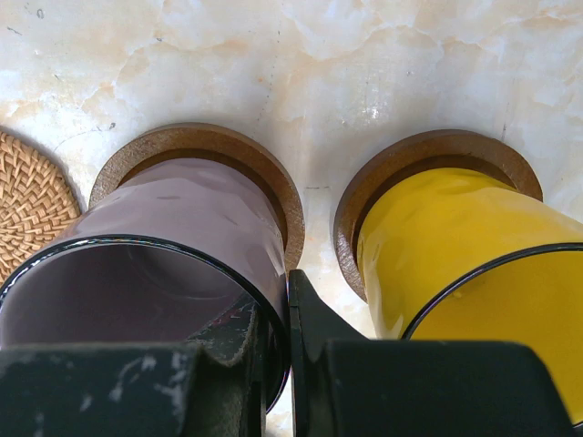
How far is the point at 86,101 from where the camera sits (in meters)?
0.164

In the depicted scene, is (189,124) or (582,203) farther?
(582,203)

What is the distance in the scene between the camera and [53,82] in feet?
0.526

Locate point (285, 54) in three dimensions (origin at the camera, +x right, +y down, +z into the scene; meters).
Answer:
(-0.003, -0.075, 0.158)

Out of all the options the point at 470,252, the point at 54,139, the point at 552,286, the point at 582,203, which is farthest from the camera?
the point at 582,203

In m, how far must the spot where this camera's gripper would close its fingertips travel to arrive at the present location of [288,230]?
0.039

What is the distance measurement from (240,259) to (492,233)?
0.077 m

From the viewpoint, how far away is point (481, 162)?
6.72 inches

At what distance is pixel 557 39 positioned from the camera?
0.159 meters

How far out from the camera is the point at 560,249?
0.097 m

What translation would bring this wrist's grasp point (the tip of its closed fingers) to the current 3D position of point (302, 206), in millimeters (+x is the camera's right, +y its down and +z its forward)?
(10, -28, 42)

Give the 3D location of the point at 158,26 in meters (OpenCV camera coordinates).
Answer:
(-0.057, -0.084, 0.152)

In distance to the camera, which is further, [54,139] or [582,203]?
[582,203]

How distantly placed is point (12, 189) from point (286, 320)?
16.5 cm

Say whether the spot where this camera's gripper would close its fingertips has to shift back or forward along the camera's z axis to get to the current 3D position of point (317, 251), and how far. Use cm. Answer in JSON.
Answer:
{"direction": "forward", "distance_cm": 5.4}

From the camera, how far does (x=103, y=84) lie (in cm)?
16.1

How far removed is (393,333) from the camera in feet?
0.385

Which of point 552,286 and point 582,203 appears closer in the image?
point 552,286

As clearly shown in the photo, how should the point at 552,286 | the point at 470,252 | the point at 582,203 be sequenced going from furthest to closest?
the point at 582,203
the point at 552,286
the point at 470,252

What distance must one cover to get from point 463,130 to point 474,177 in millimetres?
32

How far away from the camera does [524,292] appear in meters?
0.165

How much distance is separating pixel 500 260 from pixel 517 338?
8.4cm

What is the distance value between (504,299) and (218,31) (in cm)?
18.3

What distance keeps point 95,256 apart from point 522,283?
0.189 metres

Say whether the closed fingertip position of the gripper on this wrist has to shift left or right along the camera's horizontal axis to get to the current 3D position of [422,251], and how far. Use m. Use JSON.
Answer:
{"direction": "right", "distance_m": 0.048}

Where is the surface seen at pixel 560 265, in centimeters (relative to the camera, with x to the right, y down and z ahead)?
(11.2, 1.8, 14.7)

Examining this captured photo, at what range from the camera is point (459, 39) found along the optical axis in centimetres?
15.8
